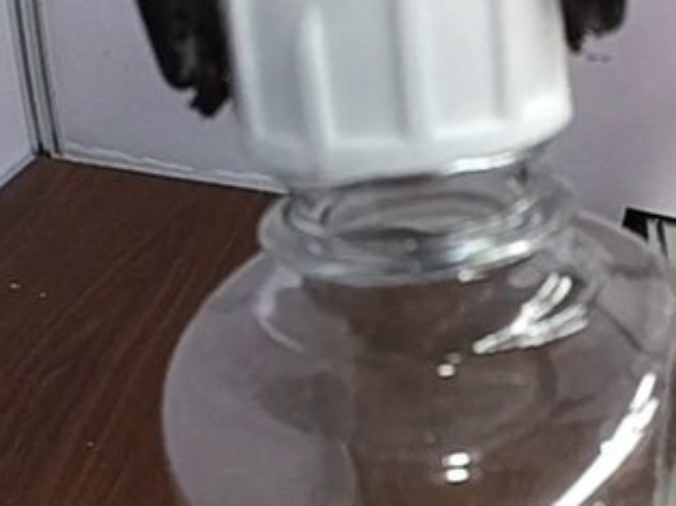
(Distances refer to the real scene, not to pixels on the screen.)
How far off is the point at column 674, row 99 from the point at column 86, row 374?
59.0 centimeters

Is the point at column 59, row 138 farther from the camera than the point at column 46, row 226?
yes

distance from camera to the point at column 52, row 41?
79.8 centimeters

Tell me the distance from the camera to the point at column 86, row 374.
54.4 centimeters

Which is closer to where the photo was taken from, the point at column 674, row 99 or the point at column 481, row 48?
the point at column 481, row 48

